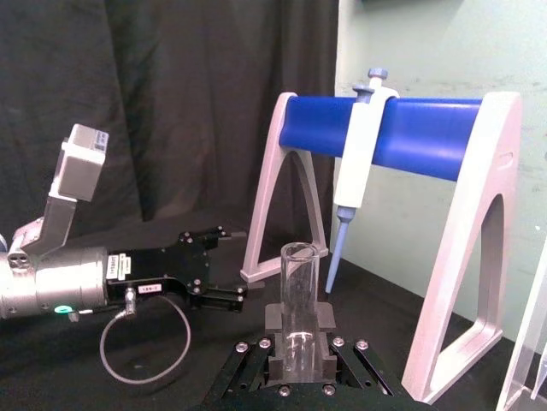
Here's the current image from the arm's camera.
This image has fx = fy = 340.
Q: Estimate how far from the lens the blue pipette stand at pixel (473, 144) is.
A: About 26.3 cm from the camera.
